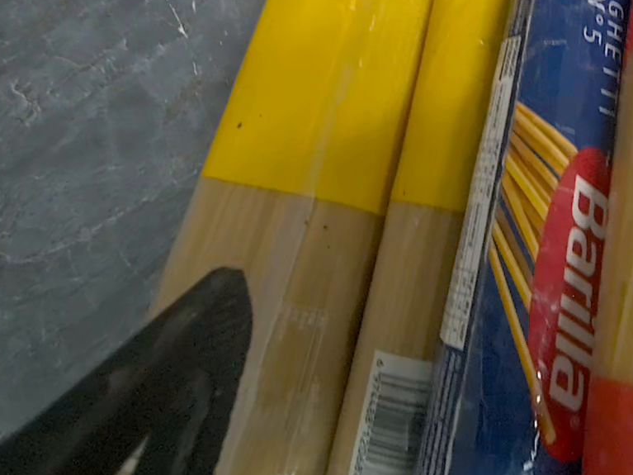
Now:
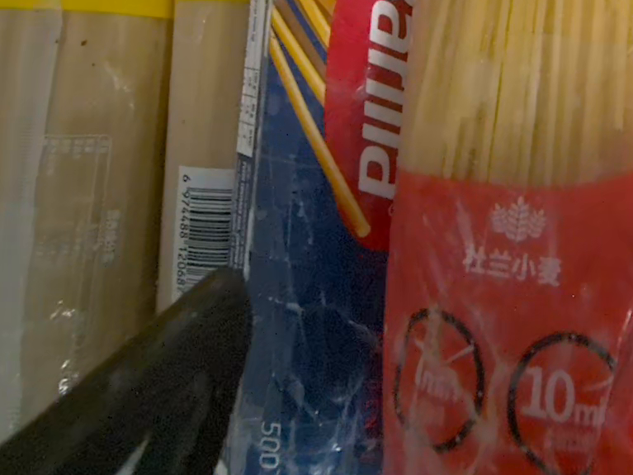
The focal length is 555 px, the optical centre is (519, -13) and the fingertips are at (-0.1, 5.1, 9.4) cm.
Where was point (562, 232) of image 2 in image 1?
out of view
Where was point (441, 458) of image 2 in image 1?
out of view
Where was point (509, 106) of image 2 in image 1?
out of view
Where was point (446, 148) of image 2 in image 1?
out of view
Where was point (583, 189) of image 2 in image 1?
out of view
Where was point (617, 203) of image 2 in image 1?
out of view
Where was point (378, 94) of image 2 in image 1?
[569, 309]
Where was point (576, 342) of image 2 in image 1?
out of view
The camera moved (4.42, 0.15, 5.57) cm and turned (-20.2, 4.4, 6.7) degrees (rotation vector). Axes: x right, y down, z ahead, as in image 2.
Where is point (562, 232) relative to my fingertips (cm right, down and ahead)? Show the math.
Match in image 1: out of view, so can't triangulate
Estimated depth ≈ 10.7 cm
Right of the camera ≈ 0.8 cm
Down from the camera ≈ 4.4 cm
Offset = (right, down, depth) - fingertips = (0.8, 4.4, 10.7) - (-0.1, 5.1, 9.4) = (0.9, -0.7, 1.3) cm
Between the fingers? maybe
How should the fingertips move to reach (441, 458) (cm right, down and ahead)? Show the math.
Match in image 1: out of view, so can't triangulate
Estimated depth ≈ 10.6 cm
Right of the camera ≈ -1.5 cm
Down from the camera ≈ 8.4 cm
Offset = (right, down, depth) - fingertips = (-1.5, 8.4, 10.6) - (-0.1, 5.1, 9.4) = (-1.4, 3.3, 1.2) cm
Between the fingers? no
